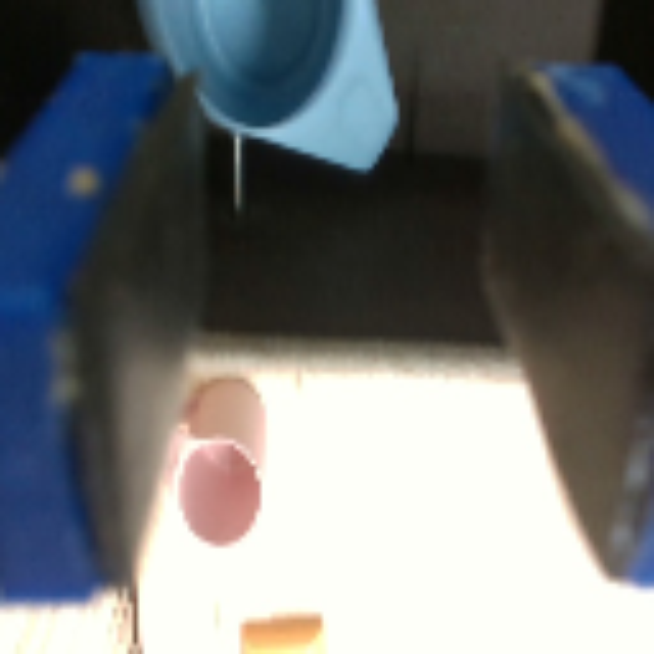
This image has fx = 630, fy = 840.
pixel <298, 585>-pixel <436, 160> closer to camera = pixel <436, 160>
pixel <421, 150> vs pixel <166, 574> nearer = pixel <421, 150>
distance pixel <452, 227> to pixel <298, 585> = 367 millimetres
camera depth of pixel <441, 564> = 729 millimetres
